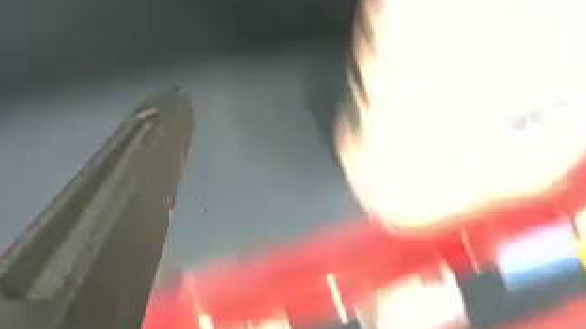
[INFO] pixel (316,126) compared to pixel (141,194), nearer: pixel (141,194)
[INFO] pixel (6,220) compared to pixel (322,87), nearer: pixel (6,220)
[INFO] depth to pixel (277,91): 40cm
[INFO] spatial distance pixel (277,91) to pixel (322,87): 3cm
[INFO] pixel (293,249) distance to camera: 35cm
